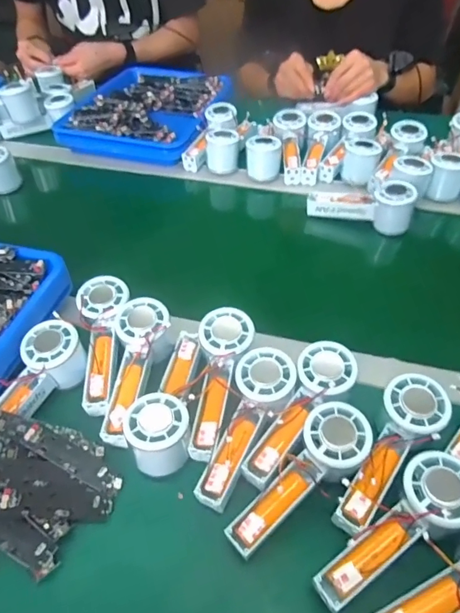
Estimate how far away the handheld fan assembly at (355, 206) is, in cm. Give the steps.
Edge pixels: (307, 195), (411, 221)
Real span ≈ 15.7 cm
Span in the image = sqrt((411 - 307)^2 + (221 - 195)^2) = 107 px
Focal length ≈ 450 px
Depth = focal length * real span / span in the image = 450 * 15.7 / 107 = 66.0 cm
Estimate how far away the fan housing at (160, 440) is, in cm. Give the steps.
Edge pixels: (156, 392), (156, 478)
Real span ≈ 8.0 cm
Span in the image = 478 - 392 = 86 px
Depth = focal length * real span / span in the image = 450 * 8.0 / 86 = 41.9 cm
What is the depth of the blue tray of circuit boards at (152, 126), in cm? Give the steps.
Edge pixels: (53, 133), (231, 84)
Real span ≈ 36.8 cm
Span in the image = sqrt((231 - 53)^2 + (133 - 84)^2) = 185 px
Depth = focal length * real span / span in the image = 450 * 36.8 / 185 = 89.5 cm
